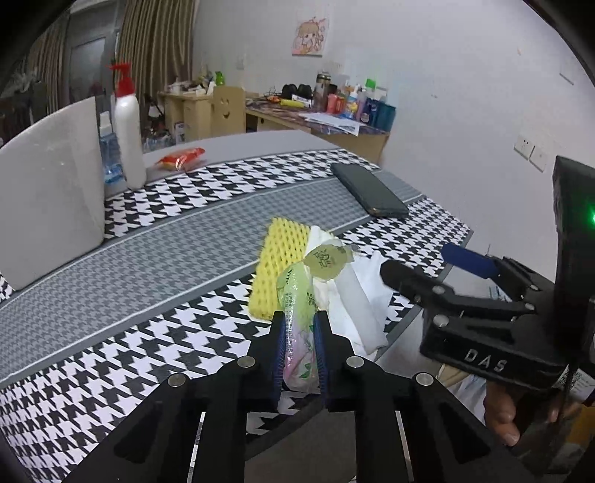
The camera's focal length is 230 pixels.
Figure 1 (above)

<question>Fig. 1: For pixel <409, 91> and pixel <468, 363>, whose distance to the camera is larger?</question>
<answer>pixel <409, 91></answer>
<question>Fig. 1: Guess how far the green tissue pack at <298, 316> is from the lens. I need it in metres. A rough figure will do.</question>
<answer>0.11</answer>
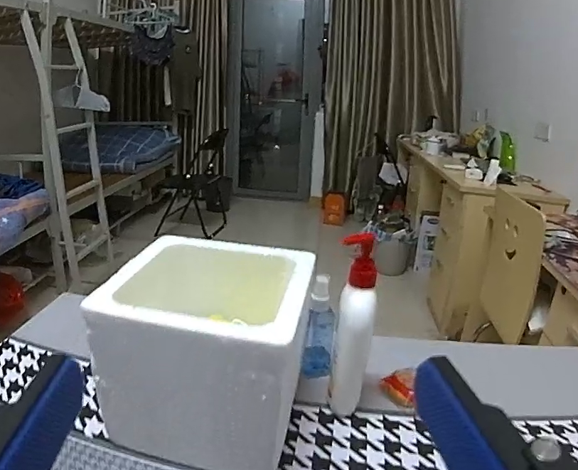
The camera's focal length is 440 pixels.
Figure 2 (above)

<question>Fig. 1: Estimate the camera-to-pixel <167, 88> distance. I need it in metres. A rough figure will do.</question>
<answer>1.87</answer>
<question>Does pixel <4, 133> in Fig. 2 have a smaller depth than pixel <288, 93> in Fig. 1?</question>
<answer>No.</answer>
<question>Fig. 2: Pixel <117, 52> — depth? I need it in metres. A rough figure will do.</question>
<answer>3.68</answer>
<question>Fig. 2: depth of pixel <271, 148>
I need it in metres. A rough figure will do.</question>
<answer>4.06</answer>
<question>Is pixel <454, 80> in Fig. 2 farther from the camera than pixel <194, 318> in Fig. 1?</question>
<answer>Yes.</answer>
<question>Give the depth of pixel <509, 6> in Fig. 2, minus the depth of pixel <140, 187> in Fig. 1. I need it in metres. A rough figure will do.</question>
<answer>2.05</answer>
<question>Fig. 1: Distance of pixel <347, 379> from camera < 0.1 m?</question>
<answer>Yes.</answer>
